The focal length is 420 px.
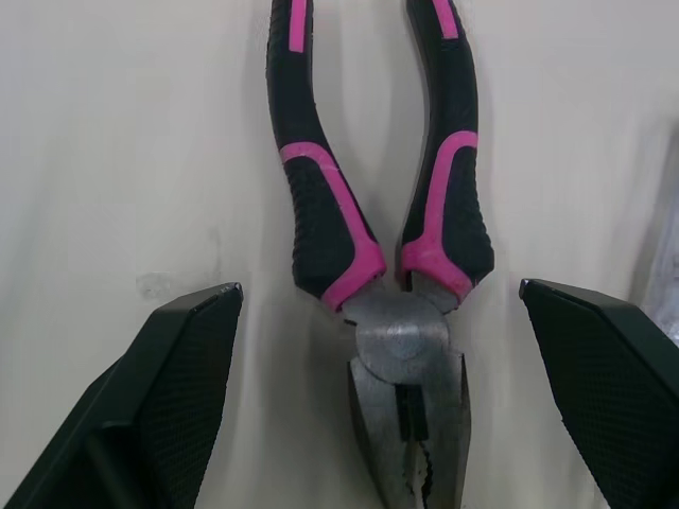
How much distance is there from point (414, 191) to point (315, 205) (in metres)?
0.031

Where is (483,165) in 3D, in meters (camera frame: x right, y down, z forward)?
(0.040, -0.025, 0.118)

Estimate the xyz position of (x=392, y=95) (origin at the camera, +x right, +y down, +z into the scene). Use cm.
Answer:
(1.5, -4.8, 12.5)

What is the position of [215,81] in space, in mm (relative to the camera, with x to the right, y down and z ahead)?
(-39, -54, 130)

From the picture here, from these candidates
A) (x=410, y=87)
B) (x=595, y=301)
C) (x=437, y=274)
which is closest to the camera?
(x=595, y=301)

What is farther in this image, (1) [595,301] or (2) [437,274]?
(2) [437,274]

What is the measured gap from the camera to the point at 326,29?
0.133 m

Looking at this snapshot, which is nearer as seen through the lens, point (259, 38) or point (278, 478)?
point (278, 478)

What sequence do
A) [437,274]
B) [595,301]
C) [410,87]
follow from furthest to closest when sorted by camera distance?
1. [410,87]
2. [437,274]
3. [595,301]

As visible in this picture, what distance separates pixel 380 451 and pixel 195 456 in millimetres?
38

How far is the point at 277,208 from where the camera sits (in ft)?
0.384

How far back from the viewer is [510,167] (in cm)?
11.8

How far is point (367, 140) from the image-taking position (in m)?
0.121

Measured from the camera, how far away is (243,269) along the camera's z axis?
0.371 feet

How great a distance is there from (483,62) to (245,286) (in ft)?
0.322

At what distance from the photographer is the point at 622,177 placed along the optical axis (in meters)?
0.119

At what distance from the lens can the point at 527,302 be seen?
0.103 meters

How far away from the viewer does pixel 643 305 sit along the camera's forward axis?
0.345 ft

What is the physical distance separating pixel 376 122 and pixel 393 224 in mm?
32

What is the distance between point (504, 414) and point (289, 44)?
112 millimetres

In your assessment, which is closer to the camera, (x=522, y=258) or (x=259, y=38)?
(x=522, y=258)

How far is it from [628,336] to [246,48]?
0.128m

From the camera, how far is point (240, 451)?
101mm
